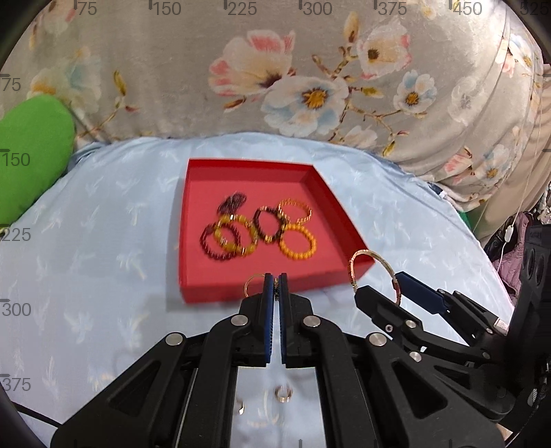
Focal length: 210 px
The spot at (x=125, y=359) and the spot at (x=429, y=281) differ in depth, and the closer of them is the spot at (x=125, y=359).
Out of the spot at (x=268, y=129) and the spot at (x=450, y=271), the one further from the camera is the spot at (x=268, y=129).
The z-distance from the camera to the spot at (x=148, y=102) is 0.364 meters.
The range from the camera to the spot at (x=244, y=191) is 0.373 meters.
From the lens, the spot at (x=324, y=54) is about 0.350 meters away.
